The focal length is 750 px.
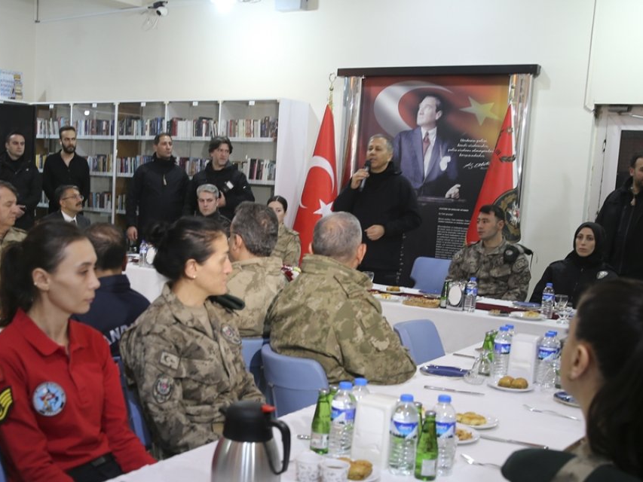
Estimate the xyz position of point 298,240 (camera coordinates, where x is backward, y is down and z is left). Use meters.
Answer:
(-6.75, 0.00, 0.21)

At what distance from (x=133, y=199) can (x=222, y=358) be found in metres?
5.95

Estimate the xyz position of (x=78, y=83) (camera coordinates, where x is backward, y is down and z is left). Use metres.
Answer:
(-10.42, -2.19, 3.38)

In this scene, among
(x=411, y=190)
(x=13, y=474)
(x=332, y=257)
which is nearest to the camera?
(x=13, y=474)

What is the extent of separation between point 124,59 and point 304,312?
791cm

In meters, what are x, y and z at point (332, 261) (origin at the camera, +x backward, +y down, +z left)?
(-3.07, 0.09, -0.04)

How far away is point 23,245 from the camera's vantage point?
2.32 meters

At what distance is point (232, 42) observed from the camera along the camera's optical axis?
9.12 m

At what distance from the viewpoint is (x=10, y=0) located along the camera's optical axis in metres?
10.5

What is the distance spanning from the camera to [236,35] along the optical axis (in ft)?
29.8

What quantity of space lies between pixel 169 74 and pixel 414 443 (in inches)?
329

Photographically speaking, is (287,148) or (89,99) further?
(89,99)

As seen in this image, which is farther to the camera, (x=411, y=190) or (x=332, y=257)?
(x=411, y=190)

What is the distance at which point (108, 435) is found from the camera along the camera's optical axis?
2.31m

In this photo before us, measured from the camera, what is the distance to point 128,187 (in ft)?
31.3

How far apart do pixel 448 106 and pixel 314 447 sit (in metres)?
6.04

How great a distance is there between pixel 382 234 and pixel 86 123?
220 inches

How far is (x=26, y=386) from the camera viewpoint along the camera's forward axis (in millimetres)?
2099

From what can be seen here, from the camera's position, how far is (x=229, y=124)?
29.0ft

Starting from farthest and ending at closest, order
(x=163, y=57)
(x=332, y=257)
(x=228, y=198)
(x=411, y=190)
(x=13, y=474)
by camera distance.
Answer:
(x=163, y=57)
(x=228, y=198)
(x=411, y=190)
(x=332, y=257)
(x=13, y=474)

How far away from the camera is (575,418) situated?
264cm

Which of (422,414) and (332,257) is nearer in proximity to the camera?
(422,414)

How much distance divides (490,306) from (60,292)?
3.42m
